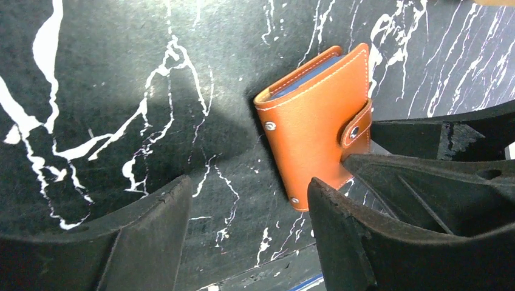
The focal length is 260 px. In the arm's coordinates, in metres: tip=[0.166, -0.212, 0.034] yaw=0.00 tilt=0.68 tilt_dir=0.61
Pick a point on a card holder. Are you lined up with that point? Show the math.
Card holder: at (315, 119)
Where the gripper would land if lowered vertically: (231, 163)
Gap right in the image ≈ 0.048 m
Gap up in the image ≈ 0.025 m
Image right, in the arm's axes = (cos(yaw), sin(yaw)) = (cos(0.00), sin(0.00)) = (1.000, 0.000)
Image up, in the arm's axes = (-sin(yaw), cos(yaw)) = (0.000, 1.000)
Move = gap right * image right + gap up * image up = 0.048 * (1.000, 0.000) + 0.025 * (0.000, 1.000) = (0.048, 0.025) m
Goal = tip + move = (0.166, -0.212) + (0.048, 0.025) = (0.214, -0.187) m
Length of the move = sqrt(0.048^2 + 0.025^2) = 0.054 m
Lined up (within 0.02 m)? 0.054 >= 0.02, so no
